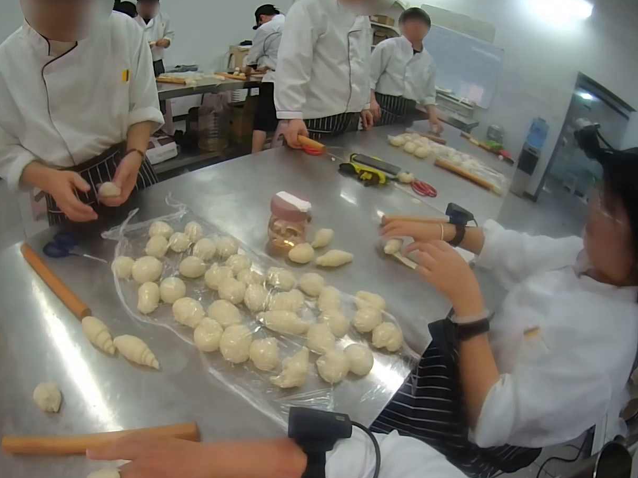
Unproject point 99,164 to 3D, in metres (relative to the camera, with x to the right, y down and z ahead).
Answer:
(-0.511, -0.191, 0.623)

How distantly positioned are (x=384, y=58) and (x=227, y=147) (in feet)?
4.67

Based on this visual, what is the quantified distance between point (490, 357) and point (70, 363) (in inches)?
26.08

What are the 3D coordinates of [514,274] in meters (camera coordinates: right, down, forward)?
(0.483, 0.074, 0.679)

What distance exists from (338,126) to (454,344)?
1081 millimetres

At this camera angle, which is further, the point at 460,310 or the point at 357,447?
the point at 460,310

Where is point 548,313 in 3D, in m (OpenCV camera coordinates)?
(0.396, 0.113, 0.435)

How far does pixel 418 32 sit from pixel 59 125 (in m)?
1.87

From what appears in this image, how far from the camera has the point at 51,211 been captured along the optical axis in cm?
62.0

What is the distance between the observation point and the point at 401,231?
74.2cm

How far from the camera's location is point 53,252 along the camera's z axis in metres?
0.51

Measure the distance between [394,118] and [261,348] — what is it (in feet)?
6.40

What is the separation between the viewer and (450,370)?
60.9cm

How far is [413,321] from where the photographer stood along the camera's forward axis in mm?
587

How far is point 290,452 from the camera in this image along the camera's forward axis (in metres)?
0.30

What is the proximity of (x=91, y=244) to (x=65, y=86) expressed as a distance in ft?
1.21

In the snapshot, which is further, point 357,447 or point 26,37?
point 26,37

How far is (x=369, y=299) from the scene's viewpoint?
584 millimetres

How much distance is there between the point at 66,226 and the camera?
60.5 centimetres

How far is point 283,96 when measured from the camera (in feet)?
3.67
